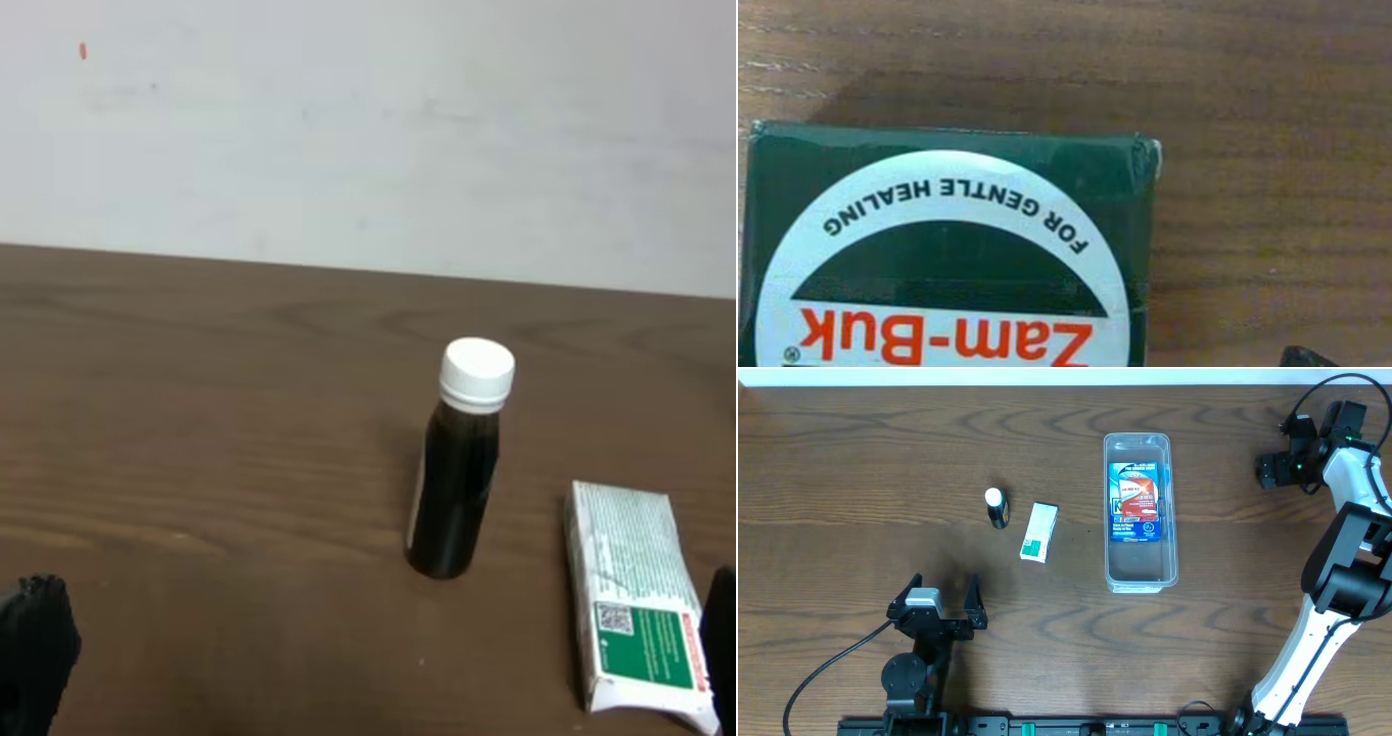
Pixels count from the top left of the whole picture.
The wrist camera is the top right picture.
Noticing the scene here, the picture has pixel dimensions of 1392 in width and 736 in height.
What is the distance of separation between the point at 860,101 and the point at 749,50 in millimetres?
24

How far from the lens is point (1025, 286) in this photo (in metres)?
0.09

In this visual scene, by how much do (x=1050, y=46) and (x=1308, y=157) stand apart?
5.6 cm

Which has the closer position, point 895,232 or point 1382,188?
point 895,232

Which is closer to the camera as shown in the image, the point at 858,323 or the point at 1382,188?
the point at 858,323

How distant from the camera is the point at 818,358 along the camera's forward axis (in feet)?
0.27

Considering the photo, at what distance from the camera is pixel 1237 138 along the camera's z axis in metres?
0.12

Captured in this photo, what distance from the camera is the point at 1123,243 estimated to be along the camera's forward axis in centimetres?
8.8

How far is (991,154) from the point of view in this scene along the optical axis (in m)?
0.09

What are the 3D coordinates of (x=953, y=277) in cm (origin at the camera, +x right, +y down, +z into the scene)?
(-1.7, 1.4, 8.4)

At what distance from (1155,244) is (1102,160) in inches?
1.40

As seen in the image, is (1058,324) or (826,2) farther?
(826,2)

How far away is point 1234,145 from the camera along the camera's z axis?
120 mm

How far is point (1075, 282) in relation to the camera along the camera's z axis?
87 mm

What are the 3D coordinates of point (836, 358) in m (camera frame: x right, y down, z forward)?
(-0.033, 0.026, 0.081)

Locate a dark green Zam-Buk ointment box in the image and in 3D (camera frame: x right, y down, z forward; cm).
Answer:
(947,280), at (-1.7, 1.4, 8.4)

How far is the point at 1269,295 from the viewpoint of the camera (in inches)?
4.78
